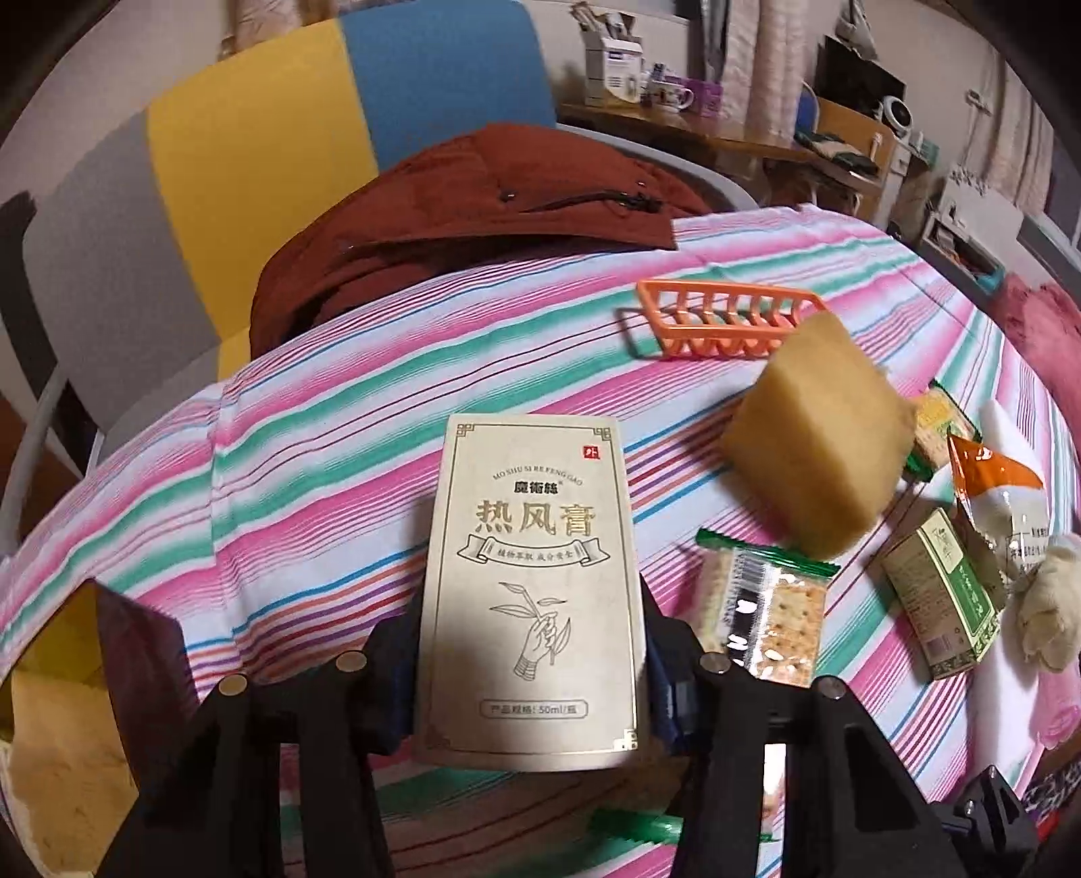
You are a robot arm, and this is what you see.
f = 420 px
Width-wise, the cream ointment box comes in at 2 in.
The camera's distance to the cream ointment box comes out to 4 in.
